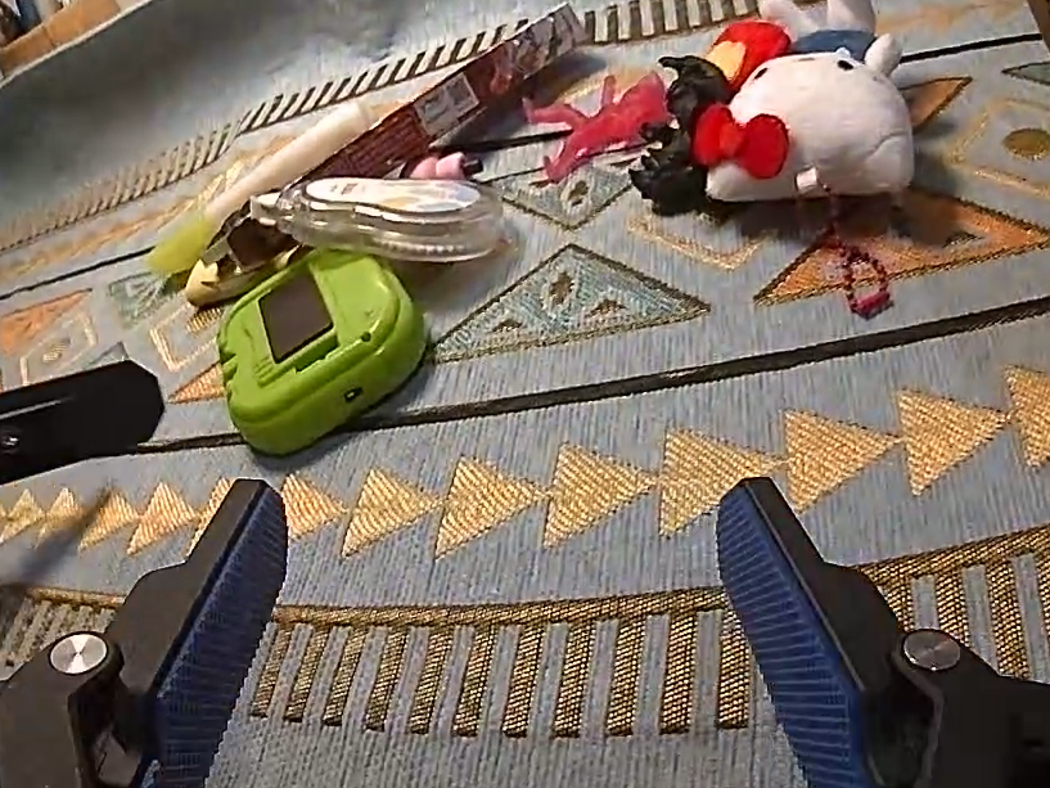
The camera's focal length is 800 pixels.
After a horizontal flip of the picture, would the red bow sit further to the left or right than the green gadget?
Left
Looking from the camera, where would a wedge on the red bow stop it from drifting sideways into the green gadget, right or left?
Left
